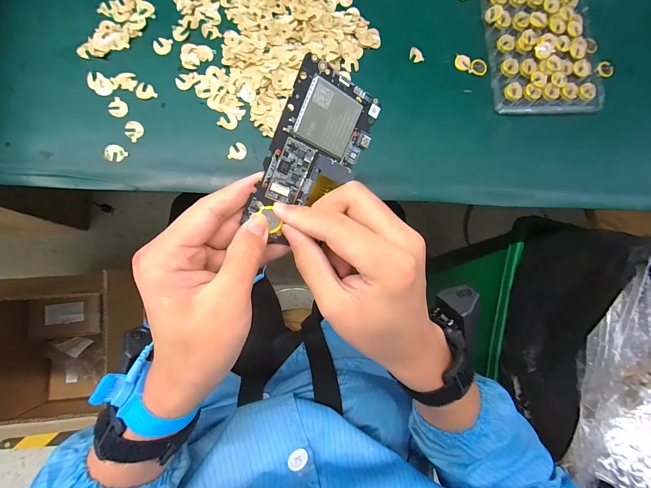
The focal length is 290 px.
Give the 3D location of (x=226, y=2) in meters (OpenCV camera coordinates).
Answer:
(-0.112, -0.272, 0.330)

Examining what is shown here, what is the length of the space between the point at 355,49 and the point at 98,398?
40.6 cm

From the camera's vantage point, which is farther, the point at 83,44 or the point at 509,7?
the point at 509,7

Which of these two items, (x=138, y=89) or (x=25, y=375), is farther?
(x=25, y=375)

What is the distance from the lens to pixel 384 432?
0.34 metres

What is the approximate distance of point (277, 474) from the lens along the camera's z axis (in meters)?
0.28

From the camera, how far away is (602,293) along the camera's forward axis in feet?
1.10

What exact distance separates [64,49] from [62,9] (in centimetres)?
4.5

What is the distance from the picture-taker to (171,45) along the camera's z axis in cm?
31.7

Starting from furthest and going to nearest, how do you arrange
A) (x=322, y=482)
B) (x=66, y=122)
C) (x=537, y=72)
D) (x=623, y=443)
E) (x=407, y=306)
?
(x=623, y=443) > (x=537, y=72) > (x=66, y=122) > (x=322, y=482) > (x=407, y=306)

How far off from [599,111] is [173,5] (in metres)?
0.53

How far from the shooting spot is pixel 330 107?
202mm

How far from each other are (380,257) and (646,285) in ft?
2.15

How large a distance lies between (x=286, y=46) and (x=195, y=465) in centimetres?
45.3

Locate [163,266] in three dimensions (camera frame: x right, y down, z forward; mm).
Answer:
(-94, 13, 169)

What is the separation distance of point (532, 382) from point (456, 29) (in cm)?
46.9

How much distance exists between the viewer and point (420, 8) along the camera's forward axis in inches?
14.24

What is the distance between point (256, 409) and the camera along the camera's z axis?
0.32 metres

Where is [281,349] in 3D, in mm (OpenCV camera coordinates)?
(-68, 163, 451)

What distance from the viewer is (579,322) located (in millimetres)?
344

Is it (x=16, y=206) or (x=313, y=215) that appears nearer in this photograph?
(x=313, y=215)

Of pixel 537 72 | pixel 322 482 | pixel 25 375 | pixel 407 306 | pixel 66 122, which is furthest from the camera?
pixel 25 375

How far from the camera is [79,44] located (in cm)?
30.7
